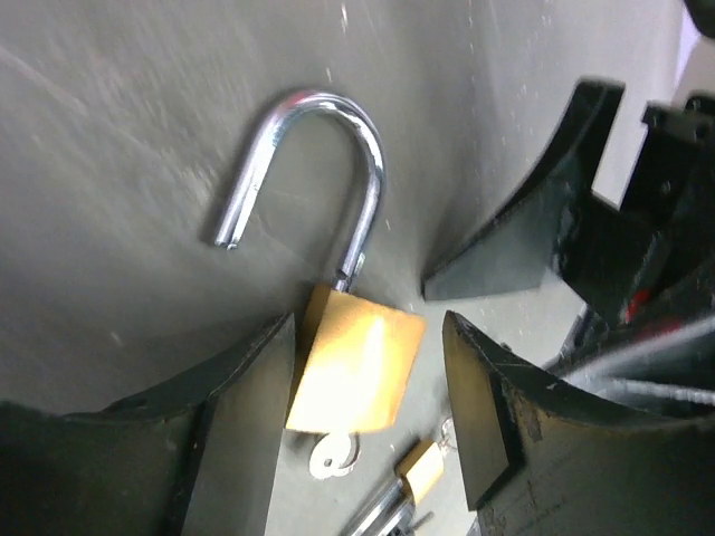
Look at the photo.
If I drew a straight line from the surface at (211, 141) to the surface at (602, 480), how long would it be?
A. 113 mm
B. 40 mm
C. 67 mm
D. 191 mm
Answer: A.
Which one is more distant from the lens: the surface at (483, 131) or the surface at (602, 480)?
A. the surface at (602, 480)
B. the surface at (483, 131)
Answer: B.
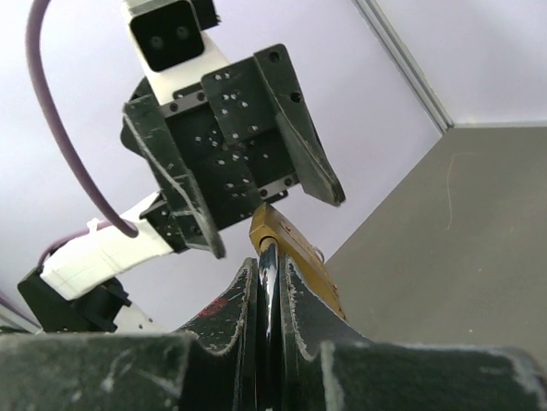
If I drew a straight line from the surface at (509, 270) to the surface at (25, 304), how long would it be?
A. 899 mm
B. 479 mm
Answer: A.
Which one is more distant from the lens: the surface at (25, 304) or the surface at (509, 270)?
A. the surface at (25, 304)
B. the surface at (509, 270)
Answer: A.
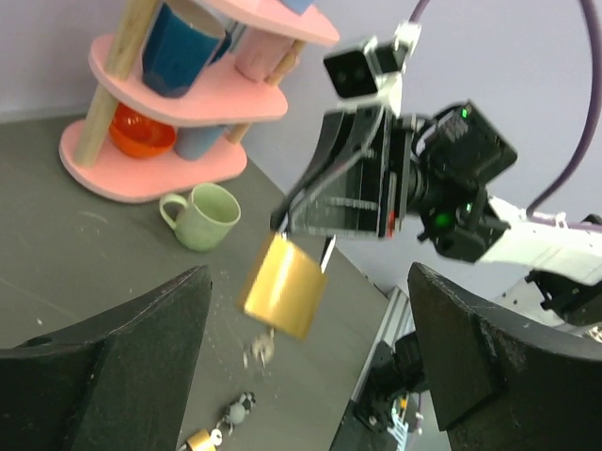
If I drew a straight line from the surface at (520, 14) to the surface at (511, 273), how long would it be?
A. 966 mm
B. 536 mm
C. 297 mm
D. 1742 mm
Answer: B.
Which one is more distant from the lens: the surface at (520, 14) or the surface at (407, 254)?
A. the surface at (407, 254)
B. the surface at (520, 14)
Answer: A.
